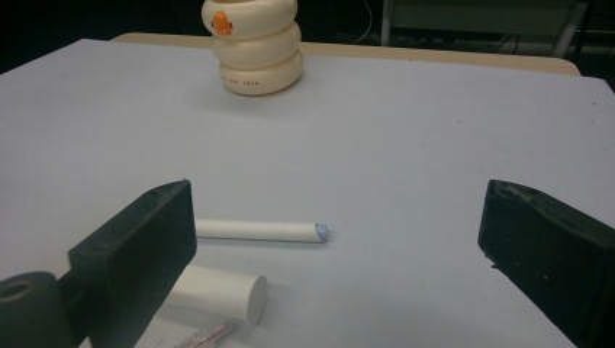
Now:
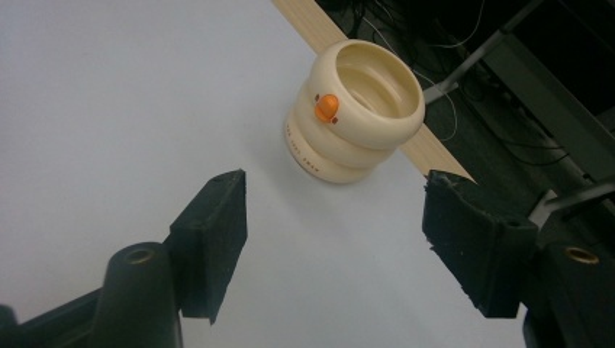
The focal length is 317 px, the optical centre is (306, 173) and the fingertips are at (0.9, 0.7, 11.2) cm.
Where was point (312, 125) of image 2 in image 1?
[227, 49]
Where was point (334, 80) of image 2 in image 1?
[213, 4]
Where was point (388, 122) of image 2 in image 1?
[266, 2]
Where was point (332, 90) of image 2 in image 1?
[216, 9]
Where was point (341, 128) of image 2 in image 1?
[241, 28]
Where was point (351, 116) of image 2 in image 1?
[239, 15]
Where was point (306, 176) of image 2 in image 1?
[257, 99]
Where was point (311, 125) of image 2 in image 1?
[226, 50]
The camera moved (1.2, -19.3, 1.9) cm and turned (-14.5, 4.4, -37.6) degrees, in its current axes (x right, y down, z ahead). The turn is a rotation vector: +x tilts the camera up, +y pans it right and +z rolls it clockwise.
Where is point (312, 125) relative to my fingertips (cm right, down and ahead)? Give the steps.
In image 1: (227, 49)
Lens distortion: small
Corrected for the turn = (227, 49) rotated by (14.5, -4.4, 37.6) degrees = (325, -90)
Disparity in y = -90 - 125 = -215 px
Pixels from centre = -90 - 173 = -263 px
Depth = (focal length * move down - pixels from centre * move ahead) / disparity = (317 * (-19.3) - (-263) * 1.9) / (-215) = (-6118.1 - (-499.7)) / (-215) = -5618.4 / (-215) = 26.1 cm
Right of the camera = (x - centre x) * depth / focal length = (312 - 306) * 26.1 / 317 = 0.5 cm
Down from the camera = (y - centre y) * depth / focal length = (125 - 173) * 26.1 / 317 = -4.0 cm
From the fingertips = (right, down, depth) - fingertips = (0.5, -4.0, 26.1) - (0.9, 0.7, 11.2) = (-0.4, -4.7, 14.9) cm
Is that point where the fingertips would close? no
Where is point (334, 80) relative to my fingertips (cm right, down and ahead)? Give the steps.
In image 1: (213, 4)
Lens distortion: small
Corrected for the turn = (213, 4) rotated by (14.5, -4.4, 37.6) degrees = (346, -154)
Disparity in y = -154 - 80 = -234 px
Pixels from centre = -154 - 173 = -327 px
Depth = (focal length * move down - pixels from centre * move ahead) / disparity = (317 * (-19.3) - (-327) * 1.9) / (-234) = (-6118.1 - (-621.3)) / (-234) = -5496.8 / (-234) = 23.5 cm
Right of the camera = (x - centre x) * depth / focal length = (334 - 306) * 23.5 / 317 = 2.1 cm
Down from the camera = (y - centre y) * depth / focal length = (80 - 173) * 23.5 / 317 = -6.9 cm
From the fingertips = (right, down, depth) - fingertips = (2.1, -6.9, 23.5) - (0.9, 0.7, 11.2) = (1.2, -7.6, 12.3) cm
Is that point where the fingertips would close? no
